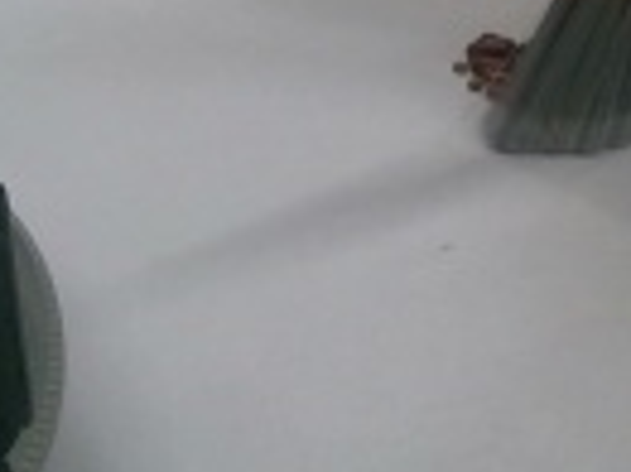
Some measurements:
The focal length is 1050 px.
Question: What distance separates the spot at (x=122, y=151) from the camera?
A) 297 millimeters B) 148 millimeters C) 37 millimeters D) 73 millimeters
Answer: A) 297 millimeters

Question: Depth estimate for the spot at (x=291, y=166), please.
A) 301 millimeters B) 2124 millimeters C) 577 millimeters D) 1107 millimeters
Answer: A) 301 millimeters

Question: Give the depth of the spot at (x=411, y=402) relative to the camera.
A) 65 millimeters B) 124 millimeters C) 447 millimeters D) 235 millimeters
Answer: D) 235 millimeters

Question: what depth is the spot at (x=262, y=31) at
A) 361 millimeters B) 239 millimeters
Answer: A) 361 millimeters

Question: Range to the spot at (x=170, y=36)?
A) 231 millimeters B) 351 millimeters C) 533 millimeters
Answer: B) 351 millimeters

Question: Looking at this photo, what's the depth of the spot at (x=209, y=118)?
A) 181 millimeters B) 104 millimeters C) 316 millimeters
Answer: C) 316 millimeters

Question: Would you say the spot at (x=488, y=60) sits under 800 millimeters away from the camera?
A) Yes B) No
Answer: A) Yes

